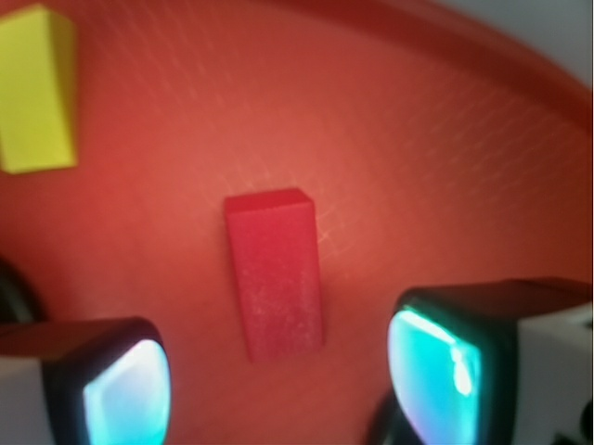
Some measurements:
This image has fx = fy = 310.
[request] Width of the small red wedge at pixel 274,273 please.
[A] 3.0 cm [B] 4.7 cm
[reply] A
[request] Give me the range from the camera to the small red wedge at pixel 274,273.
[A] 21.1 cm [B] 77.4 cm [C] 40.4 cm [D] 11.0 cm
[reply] D
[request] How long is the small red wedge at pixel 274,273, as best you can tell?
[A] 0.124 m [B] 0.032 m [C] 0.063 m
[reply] C
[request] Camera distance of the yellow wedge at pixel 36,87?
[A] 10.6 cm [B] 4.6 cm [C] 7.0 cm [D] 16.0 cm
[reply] A
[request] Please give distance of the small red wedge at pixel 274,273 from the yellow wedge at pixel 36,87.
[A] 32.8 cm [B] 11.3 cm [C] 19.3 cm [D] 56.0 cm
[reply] B
